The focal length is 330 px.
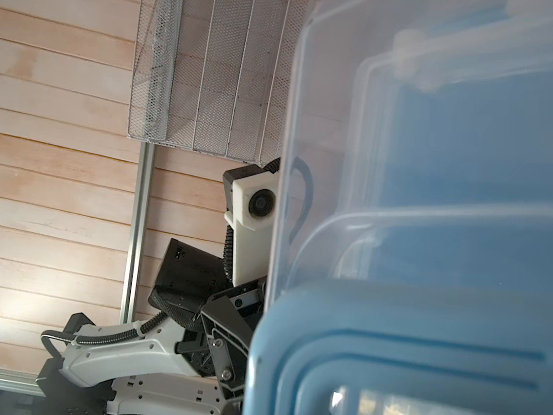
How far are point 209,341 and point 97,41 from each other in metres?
0.737

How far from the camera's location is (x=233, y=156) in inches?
28.48

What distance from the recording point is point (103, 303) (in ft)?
2.619

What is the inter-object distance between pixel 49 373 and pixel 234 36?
62.6 centimetres

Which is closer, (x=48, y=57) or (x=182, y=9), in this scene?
(x=182, y=9)

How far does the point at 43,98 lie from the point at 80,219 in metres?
0.259

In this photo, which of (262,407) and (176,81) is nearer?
(262,407)

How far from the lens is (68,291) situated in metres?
0.787

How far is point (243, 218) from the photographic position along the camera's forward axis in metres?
0.222

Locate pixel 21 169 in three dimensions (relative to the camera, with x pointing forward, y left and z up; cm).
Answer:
(74.1, 58.3, 8.1)

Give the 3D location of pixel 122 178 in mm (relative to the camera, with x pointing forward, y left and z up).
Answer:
(765, 361, 61)

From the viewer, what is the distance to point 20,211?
0.752 meters

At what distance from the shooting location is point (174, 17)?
2.183 feet

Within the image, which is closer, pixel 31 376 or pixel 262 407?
pixel 262 407

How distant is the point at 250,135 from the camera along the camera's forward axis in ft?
2.367

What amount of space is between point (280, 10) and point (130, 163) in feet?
1.461

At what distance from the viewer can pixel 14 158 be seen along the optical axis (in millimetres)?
737

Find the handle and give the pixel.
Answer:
(403, 347)
